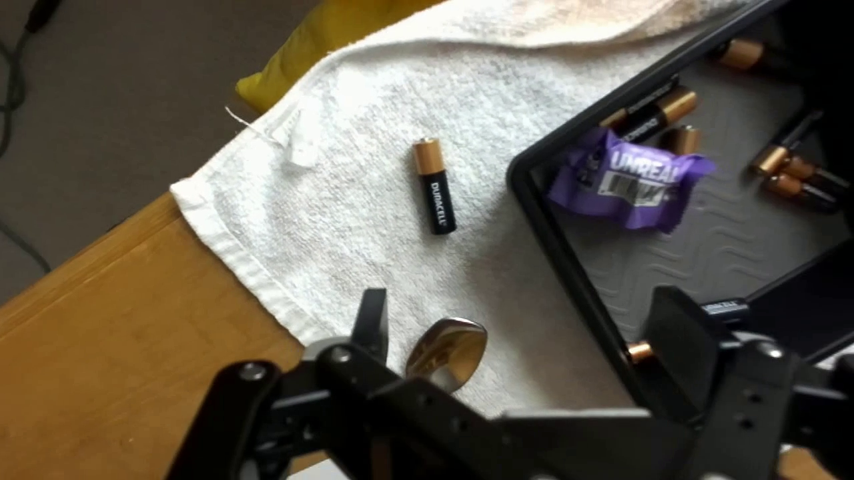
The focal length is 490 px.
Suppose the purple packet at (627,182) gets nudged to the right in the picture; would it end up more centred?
no
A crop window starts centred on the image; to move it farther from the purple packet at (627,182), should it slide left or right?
left
